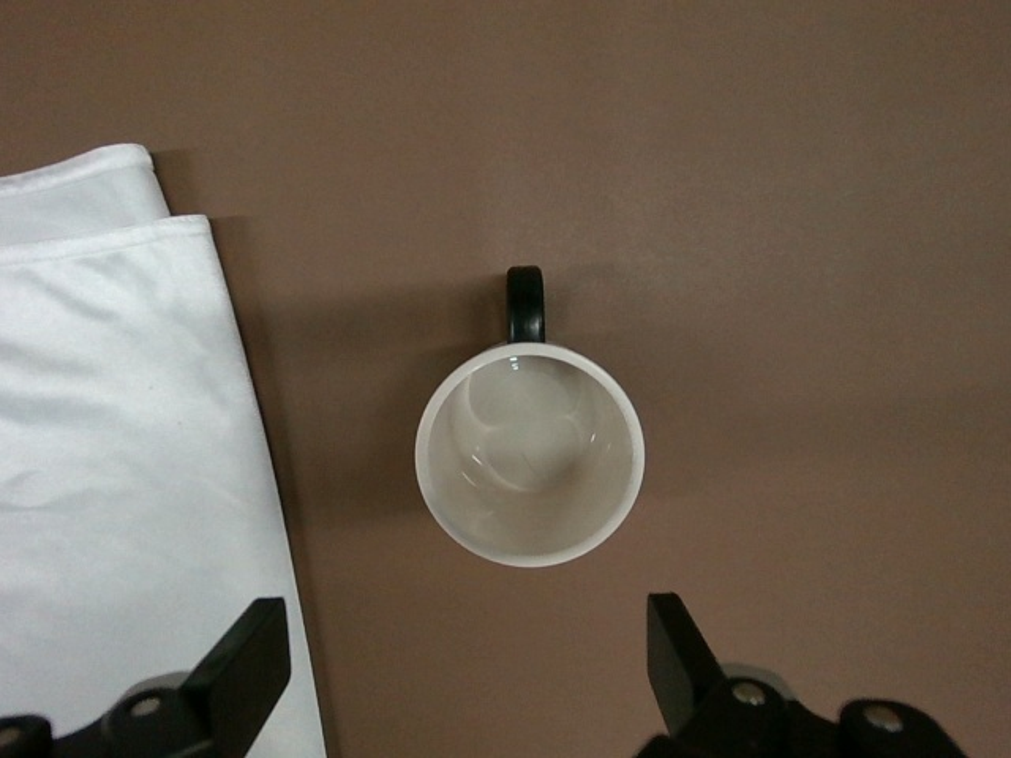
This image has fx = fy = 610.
In camera coordinates, the cup has a depth of 34.0 cm.
The breadth of the cup is about 9.2 cm.
The handle sits 26.8 cm from the camera.
